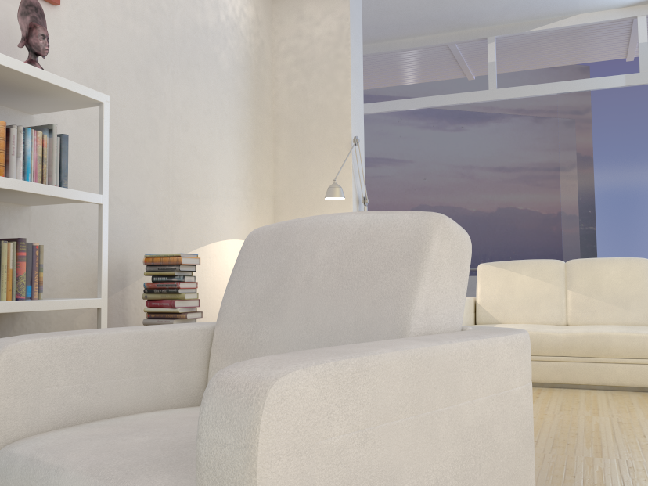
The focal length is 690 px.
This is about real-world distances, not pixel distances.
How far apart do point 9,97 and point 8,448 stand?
2085 mm

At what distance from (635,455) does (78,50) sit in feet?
10.7

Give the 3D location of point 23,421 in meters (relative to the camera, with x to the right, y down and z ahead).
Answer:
(-0.63, 0.37, 1.44)

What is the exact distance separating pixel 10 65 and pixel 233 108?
109 inches

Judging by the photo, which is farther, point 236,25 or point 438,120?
point 438,120

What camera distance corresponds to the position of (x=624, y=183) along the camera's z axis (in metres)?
7.39

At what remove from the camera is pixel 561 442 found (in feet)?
9.87

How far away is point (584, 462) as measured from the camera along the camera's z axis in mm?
2683

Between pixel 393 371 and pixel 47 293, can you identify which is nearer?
pixel 393 371

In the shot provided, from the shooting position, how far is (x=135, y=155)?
4.09 meters

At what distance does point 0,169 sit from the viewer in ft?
8.59

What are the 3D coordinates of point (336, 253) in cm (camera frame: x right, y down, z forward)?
(3, 3, 164)

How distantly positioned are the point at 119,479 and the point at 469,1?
6964mm

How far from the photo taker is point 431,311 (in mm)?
1473

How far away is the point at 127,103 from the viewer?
13.2 feet

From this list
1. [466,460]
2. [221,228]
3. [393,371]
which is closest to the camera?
[393,371]

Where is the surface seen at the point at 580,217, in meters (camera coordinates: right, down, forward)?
(2.74, -0.28, 7.53)

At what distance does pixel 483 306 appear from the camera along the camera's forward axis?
5.27 metres

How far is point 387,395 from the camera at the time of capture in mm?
1097

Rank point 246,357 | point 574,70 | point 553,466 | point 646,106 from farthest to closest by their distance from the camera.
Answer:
1. point 574,70
2. point 646,106
3. point 553,466
4. point 246,357

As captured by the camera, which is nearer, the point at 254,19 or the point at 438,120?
the point at 254,19

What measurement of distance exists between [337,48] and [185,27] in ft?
5.13

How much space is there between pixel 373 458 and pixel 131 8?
3699 millimetres
